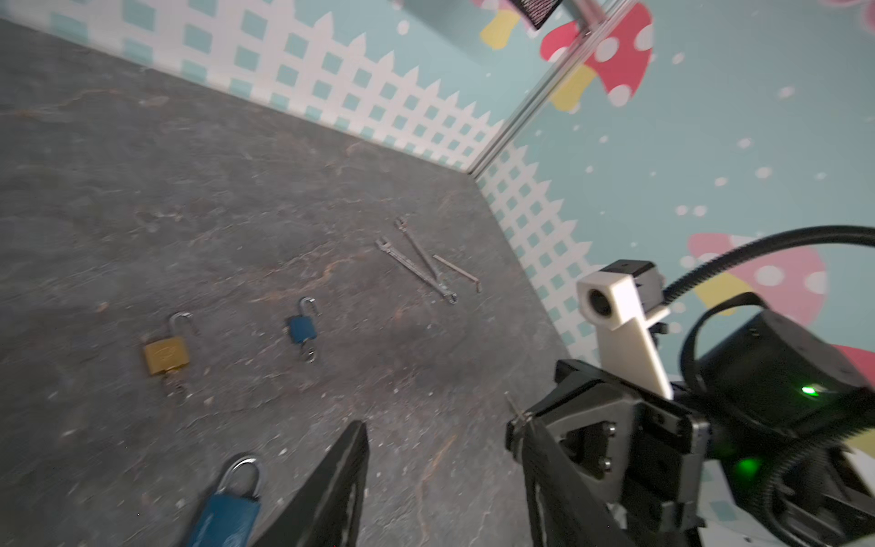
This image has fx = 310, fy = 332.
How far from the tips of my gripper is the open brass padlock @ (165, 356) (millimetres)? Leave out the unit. 281
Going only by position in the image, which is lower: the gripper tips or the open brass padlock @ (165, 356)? the gripper tips
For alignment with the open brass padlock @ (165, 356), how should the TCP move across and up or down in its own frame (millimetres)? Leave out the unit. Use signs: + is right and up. -229, -90
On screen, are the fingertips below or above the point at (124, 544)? above
